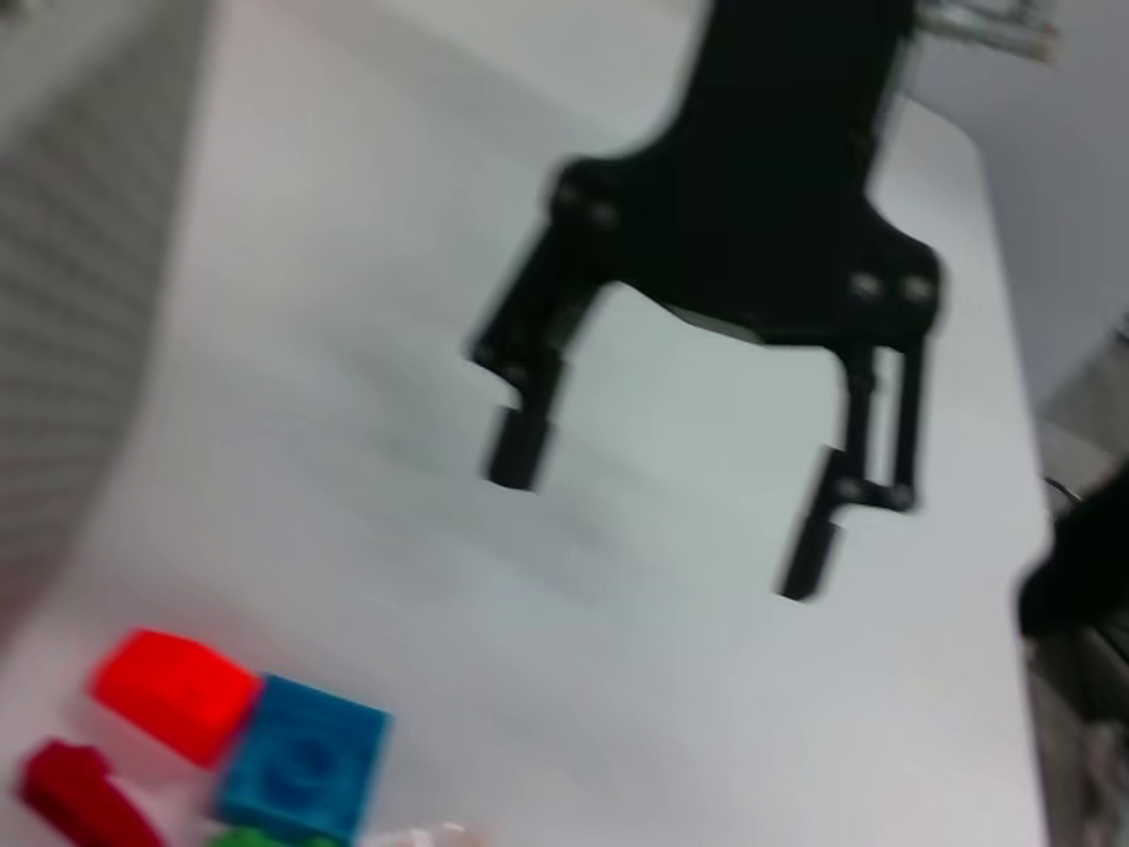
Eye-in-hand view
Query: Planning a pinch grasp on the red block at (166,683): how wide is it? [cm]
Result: 2.1
